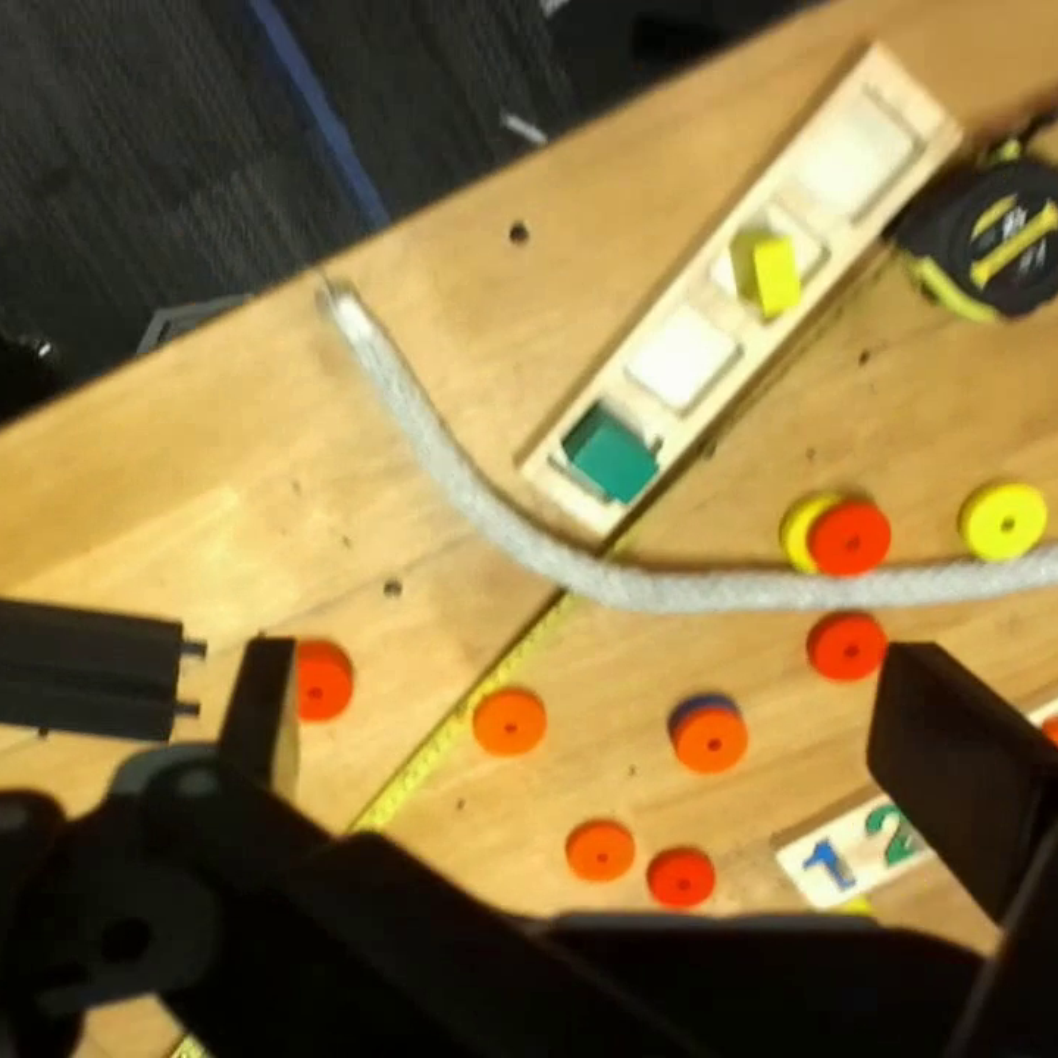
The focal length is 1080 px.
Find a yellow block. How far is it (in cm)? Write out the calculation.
Location: (758, 247)
Endpoints: (758, 231), (774, 317)
Size in the image = √((774 − 758)² + (317 − 231)²) = 87 px
Actual size ≈ 3.5 cm
Distance from the camera = focal length × actual size ÷ size in the image = 1080 × 3.5 ÷ 87 = 43.4 cm
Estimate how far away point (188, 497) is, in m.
0.502
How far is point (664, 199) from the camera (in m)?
0.449
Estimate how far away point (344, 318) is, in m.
0.456
